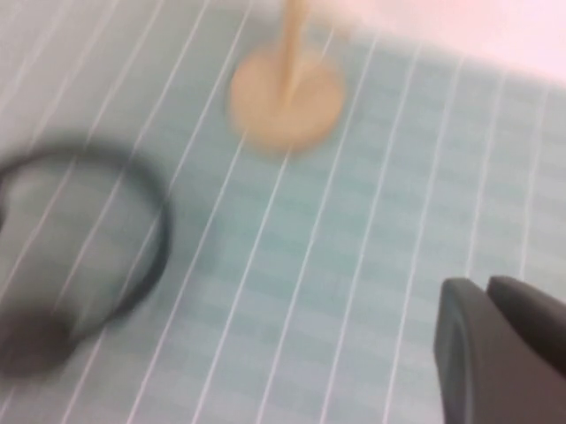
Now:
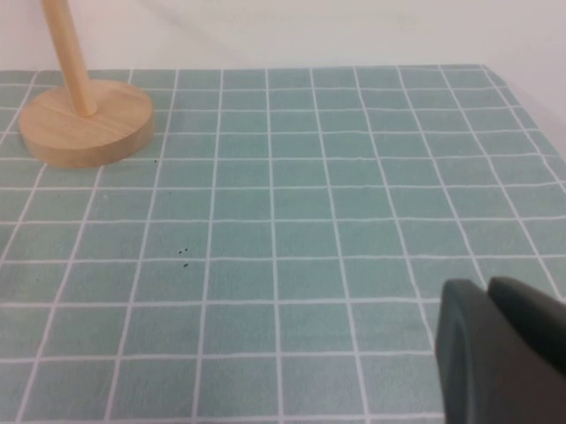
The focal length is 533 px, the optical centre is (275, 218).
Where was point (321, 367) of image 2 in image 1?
out of view
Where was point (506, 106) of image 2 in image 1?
out of view
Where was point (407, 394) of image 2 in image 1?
out of view
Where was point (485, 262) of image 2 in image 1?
out of view
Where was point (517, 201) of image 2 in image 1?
out of view
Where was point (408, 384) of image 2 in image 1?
out of view
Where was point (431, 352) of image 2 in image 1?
out of view
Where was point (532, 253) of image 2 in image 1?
out of view
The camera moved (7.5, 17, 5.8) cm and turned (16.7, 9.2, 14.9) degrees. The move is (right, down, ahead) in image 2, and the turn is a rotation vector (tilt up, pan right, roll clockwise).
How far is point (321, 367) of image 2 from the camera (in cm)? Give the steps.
Same point in image 1: out of view, so can't triangulate
Estimated depth ≈ 32.1 cm
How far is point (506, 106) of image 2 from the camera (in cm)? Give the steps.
Same point in image 1: out of view, so can't triangulate
Estimated depth ≈ 54.8 cm
